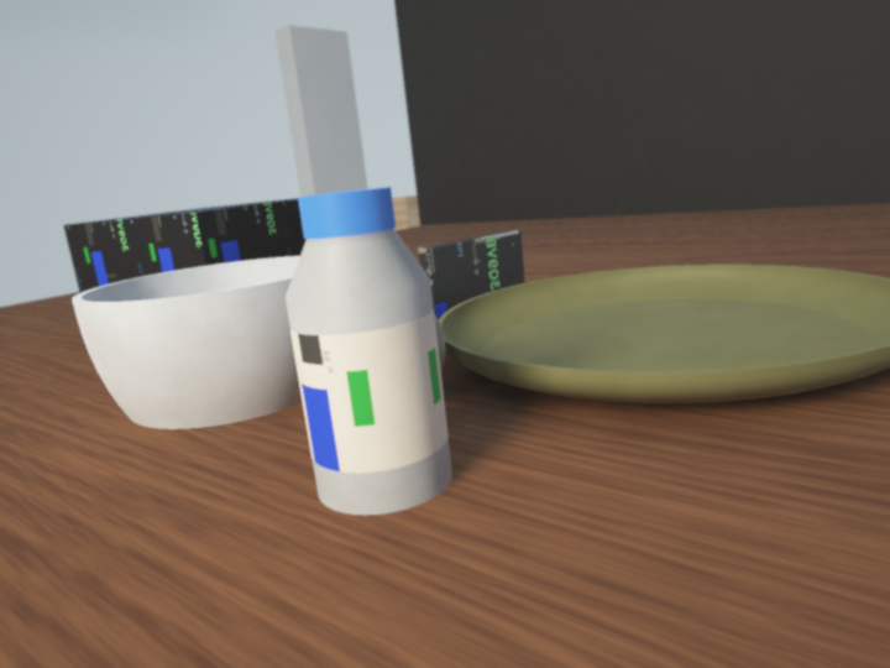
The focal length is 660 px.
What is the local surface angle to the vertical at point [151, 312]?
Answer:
Approx. 1 degree
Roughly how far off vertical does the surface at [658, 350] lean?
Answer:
Approx. 90 degrees
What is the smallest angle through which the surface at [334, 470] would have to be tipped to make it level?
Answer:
Approx. 88 degrees
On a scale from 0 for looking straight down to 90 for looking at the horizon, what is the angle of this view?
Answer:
Approx. 76 degrees
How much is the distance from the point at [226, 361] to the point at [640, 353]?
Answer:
Approx. 20.3 cm
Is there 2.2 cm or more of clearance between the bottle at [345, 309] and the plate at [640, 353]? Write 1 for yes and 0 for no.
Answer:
1
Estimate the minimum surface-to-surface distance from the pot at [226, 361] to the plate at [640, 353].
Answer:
Approx. 5.0 cm
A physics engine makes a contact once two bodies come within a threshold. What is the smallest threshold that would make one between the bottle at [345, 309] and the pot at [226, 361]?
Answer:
Approx. 7.1 cm
